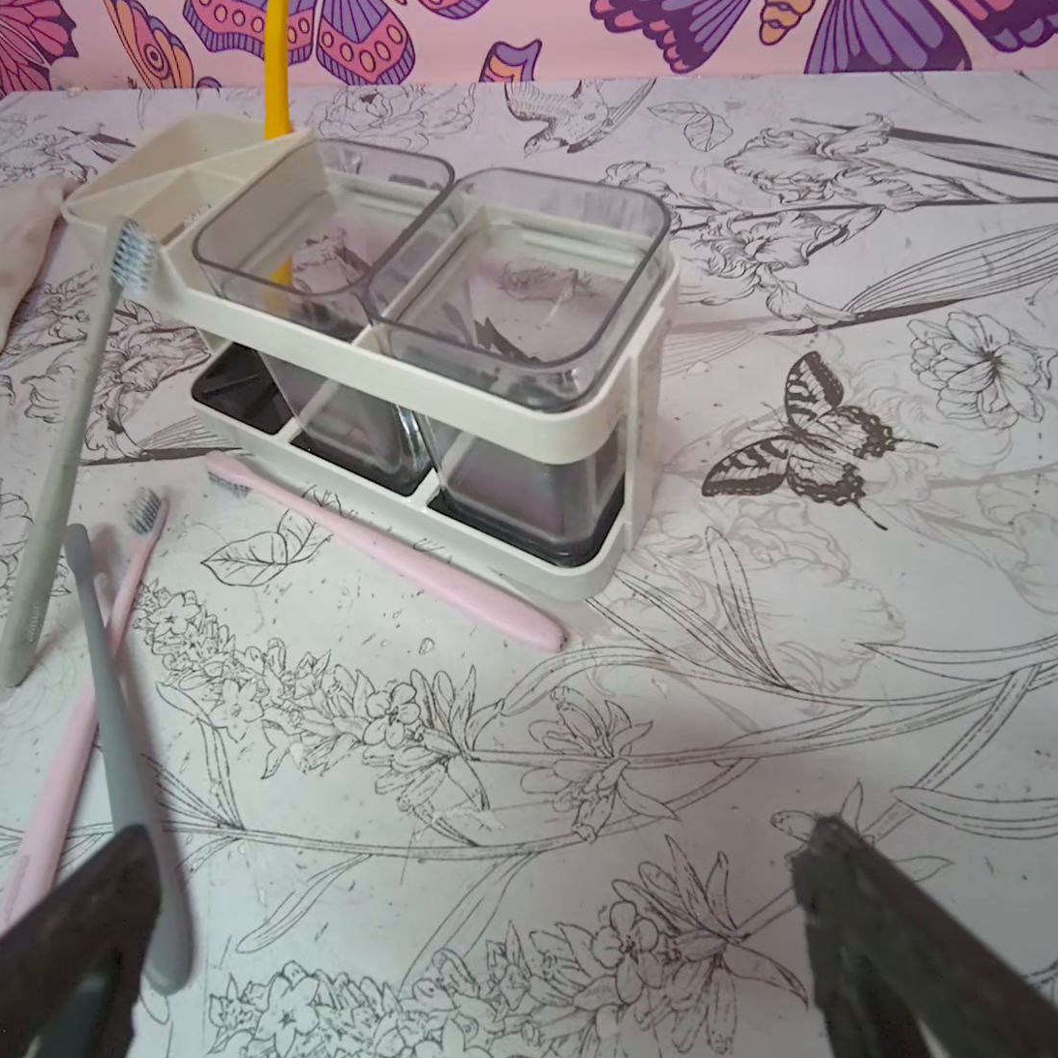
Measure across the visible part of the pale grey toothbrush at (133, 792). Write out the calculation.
True size ≈ 19.6 cm
Opposite edges: (75, 523), (176, 989)
Apparent size = √((176 − 75)² + (989 − 523)²) = 477 px
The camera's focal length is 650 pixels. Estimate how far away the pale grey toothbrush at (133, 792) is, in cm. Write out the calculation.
Depth = focal length × true size ÷ apparent size = 650 × 19.6 ÷ 477 = 26.7 cm
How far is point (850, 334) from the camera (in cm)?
30.3
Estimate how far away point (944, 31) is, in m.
0.43
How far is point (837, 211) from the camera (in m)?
0.35
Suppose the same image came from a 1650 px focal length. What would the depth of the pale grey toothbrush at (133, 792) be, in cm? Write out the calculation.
Depth = focal length × true size ÷ apparent size = 1650 × 19.6 ÷ 477 = 67.8 cm
